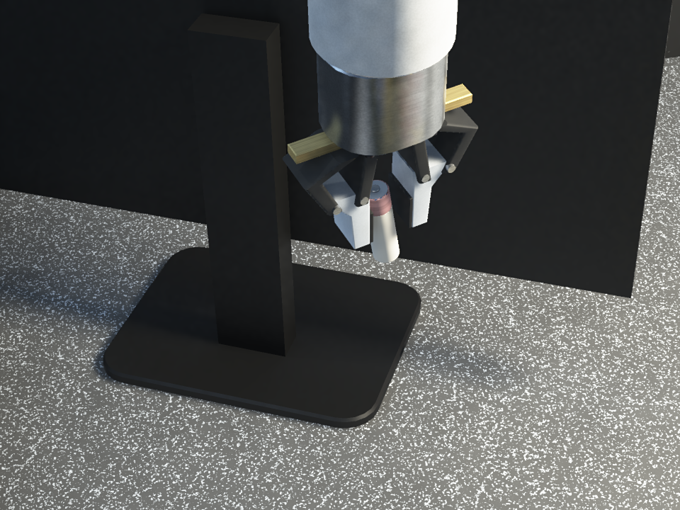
- depth at the monitor at (224, 134): 92.0cm
- distance pixel (415, 177) to pixel (244, 353): 39.3cm
- viewer distance to pixel (659, 255): 113.6cm
- farther from lens, the battery at (383, 224) or pixel (244, 353): pixel (244, 353)
- pixel (91, 143) distance from viewpoint: 99.7cm
